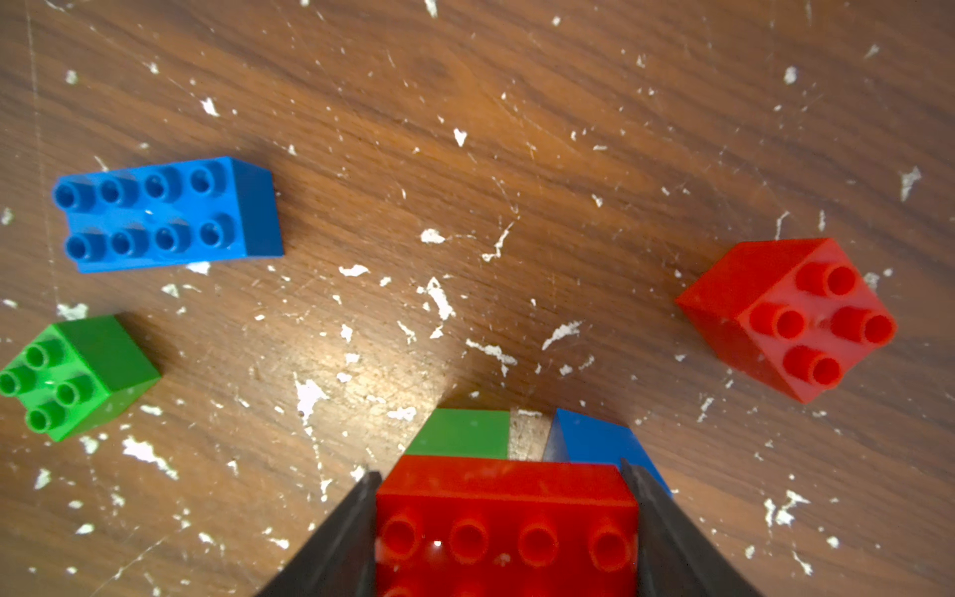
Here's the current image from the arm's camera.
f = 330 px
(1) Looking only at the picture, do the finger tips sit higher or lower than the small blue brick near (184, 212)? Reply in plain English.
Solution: The finger tips are lower in the picture.
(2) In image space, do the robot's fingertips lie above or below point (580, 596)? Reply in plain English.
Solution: The robot's fingertips appear above point (580, 596) in the camera image.
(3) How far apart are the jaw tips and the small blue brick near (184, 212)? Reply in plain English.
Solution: Straight-line range from the fingertips to the small blue brick near (184, 212): 13.3 cm.
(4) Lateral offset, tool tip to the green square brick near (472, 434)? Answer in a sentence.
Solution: The sideways correction needed to align the end effector with the green square brick near (472, 434) is 0.8 cm to the left.
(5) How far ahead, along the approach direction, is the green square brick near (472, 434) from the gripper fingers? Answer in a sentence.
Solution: The remaining forward travel before the fingers are even with the green square brick near (472, 434) is 2.2 cm.
